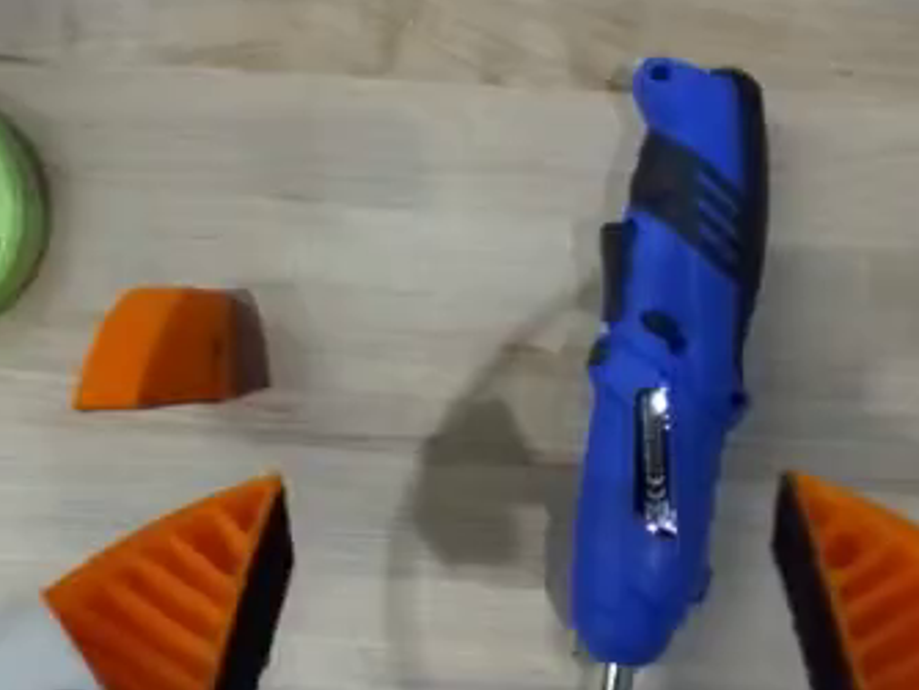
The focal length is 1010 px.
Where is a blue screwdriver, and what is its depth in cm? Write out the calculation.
Location: (680, 248)
Edges: (644, 664), (698, 67)
Size in the image = √((698 - 644)² + (664 - 67)²) = 599 px
Actual size ≈ 19.6 cm
Depth = focal length × actual size / size in the image = 1010 × 19.6 / 599 = 33.0 cm
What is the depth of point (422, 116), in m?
0.36
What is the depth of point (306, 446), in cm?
37.7
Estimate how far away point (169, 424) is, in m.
0.38
